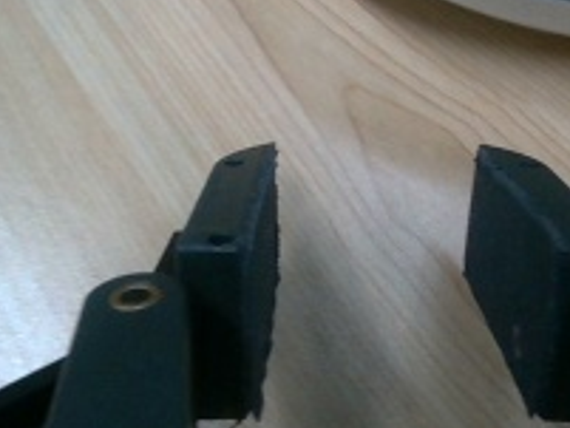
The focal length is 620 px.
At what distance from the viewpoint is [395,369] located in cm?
10.6

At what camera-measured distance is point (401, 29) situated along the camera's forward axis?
0.461 ft

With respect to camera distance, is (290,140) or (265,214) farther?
(290,140)

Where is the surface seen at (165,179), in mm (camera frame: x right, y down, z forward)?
(-24, -7, 125)

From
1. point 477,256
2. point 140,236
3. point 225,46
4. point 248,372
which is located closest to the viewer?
point 248,372

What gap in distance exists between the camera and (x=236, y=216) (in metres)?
0.076

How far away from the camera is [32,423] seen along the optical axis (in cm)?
6.8

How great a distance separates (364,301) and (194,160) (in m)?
0.045

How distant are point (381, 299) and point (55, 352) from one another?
0.058 metres

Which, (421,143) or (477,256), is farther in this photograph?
(421,143)

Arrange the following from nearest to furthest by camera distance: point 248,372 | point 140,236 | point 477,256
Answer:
point 248,372, point 477,256, point 140,236

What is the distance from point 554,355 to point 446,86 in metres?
0.075

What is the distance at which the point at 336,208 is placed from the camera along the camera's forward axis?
121 mm

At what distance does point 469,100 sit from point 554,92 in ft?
0.063

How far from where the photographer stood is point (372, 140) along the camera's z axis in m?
0.127

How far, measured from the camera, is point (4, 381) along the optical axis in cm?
10.8

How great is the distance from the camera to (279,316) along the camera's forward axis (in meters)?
0.111

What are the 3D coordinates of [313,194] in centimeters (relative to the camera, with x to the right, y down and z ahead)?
(0.6, -0.4, 12.2)

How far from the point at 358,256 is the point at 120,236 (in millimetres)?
46

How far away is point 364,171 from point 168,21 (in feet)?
0.200

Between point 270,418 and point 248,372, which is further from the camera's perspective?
point 270,418

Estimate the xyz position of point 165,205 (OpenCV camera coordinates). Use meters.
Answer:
(-0.023, -0.002, 0.122)

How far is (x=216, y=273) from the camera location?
7.1cm
